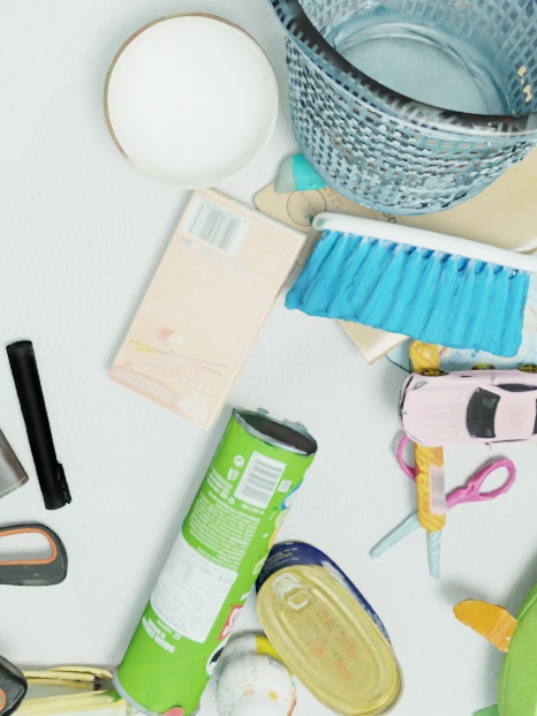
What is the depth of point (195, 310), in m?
0.740
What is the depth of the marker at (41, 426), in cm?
78.5
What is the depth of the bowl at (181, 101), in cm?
70.9
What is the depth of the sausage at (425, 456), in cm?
77.0
